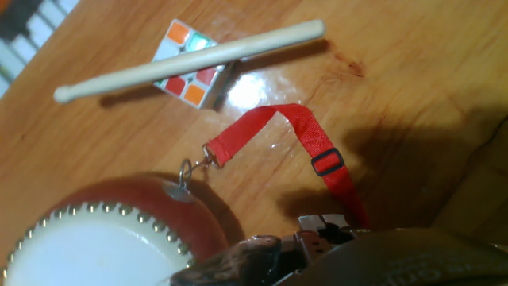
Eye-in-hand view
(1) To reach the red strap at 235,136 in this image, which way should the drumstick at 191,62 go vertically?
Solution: down
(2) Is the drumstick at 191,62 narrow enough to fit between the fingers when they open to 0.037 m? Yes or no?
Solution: yes
